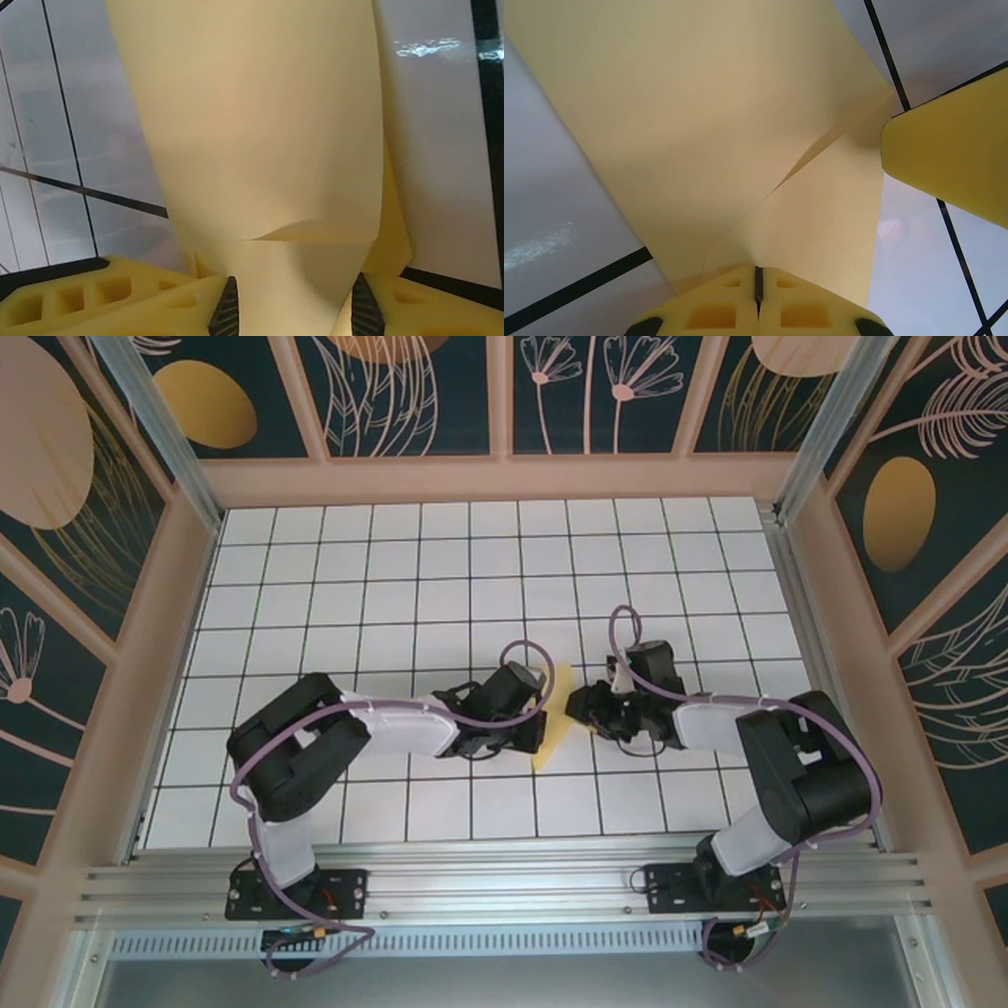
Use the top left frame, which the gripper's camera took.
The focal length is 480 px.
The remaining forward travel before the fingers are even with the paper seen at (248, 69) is 39 mm.
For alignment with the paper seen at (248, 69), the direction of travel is left.
